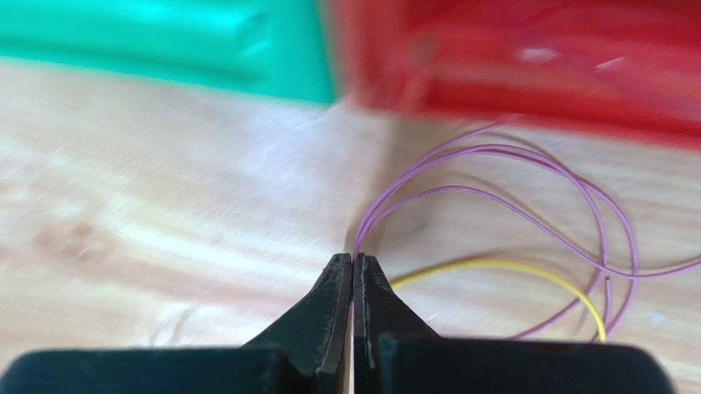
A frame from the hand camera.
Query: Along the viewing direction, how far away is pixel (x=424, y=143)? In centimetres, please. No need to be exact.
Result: 13 cm
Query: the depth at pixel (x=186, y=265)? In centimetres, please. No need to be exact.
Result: 17 cm
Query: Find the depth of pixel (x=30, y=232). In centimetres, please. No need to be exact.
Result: 17 cm
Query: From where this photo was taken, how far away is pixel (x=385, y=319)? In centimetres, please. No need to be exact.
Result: 9 cm
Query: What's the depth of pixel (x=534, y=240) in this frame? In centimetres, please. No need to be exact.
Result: 14 cm
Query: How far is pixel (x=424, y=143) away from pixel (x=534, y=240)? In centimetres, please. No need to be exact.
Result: 5 cm
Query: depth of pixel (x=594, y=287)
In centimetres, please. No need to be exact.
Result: 15 cm
